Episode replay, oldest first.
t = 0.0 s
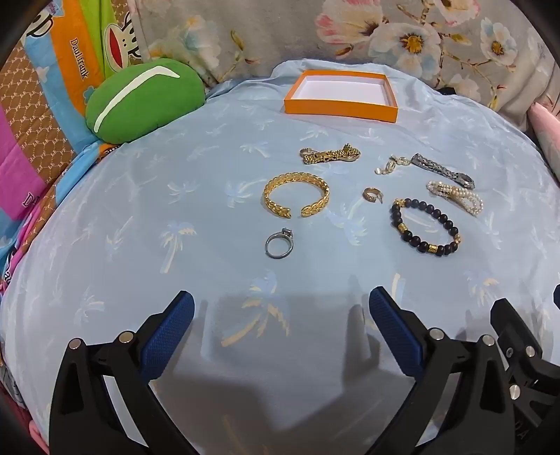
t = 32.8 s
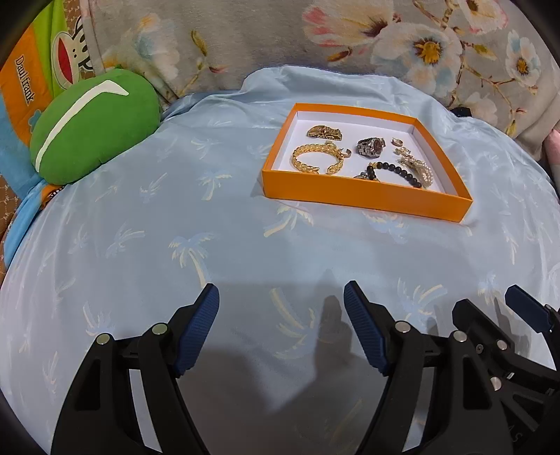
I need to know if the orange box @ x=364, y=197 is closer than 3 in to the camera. No
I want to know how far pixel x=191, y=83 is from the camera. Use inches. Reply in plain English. The distance from the camera to pixel x=191, y=83 is 15.3 in.
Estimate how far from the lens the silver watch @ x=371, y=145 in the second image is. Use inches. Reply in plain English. The silver watch @ x=371, y=145 in the second image is at a depth of 9.1 in.
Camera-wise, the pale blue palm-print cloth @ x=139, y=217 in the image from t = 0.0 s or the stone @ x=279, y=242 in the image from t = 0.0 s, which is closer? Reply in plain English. Checking the pale blue palm-print cloth @ x=139, y=217 in the image from t = 0.0 s against the stone @ x=279, y=242 in the image from t = 0.0 s, the one with less depth is the stone.
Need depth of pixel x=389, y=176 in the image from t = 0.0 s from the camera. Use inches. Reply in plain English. The camera sees pixel x=389, y=176 in the image from t = 0.0 s at a depth of 8.1 in.
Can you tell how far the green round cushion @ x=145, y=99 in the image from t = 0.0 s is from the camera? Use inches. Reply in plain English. The depth at the green round cushion @ x=145, y=99 in the image from t = 0.0 s is 15.6 in.
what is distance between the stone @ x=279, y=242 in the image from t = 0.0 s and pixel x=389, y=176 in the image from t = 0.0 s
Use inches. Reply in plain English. The 3D distance between the stone @ x=279, y=242 in the image from t = 0.0 s and pixel x=389, y=176 in the image from t = 0.0 s comes to 5.6 in.
